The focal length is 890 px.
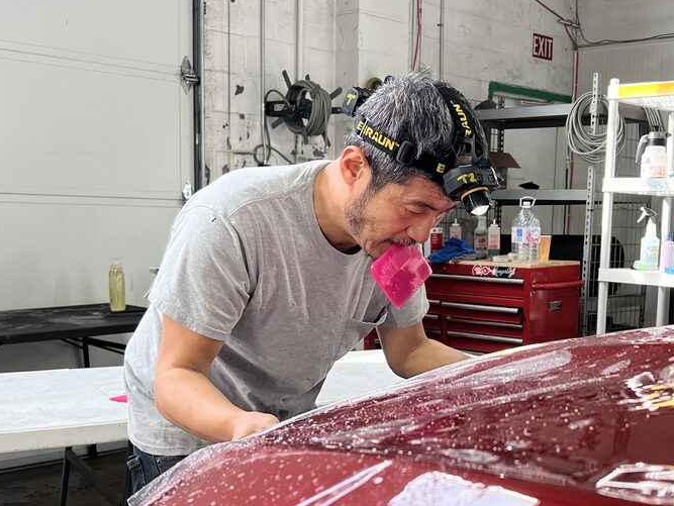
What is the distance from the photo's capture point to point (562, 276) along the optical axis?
5.03 meters

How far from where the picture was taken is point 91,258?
4.90 meters

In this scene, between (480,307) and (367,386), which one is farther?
(480,307)

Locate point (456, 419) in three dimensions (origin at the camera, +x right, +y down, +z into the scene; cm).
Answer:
(7, 10, 53)

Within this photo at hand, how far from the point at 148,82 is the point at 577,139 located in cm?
251

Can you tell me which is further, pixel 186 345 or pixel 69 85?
pixel 69 85

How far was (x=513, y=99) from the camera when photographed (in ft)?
24.0

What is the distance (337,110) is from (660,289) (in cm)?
244

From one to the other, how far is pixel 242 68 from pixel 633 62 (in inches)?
150

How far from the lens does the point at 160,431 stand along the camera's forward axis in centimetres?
165

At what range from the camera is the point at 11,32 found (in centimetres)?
465

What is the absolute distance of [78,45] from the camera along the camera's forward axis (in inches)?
191

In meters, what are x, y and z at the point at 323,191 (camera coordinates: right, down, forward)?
(-0.02, -0.11, 1.61)

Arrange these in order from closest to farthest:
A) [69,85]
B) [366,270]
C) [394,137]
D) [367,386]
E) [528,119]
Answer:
[394,137] < [366,270] < [367,386] < [69,85] < [528,119]

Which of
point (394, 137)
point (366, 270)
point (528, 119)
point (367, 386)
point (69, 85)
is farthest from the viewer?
point (528, 119)

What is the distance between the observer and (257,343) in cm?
162

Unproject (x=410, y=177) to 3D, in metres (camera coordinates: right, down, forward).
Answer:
(0.12, -0.12, 1.42)

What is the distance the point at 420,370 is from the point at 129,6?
12.2 feet

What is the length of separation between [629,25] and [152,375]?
701 centimetres

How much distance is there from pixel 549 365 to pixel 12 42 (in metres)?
4.45

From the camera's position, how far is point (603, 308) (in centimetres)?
430

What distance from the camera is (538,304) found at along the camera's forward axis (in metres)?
4.91
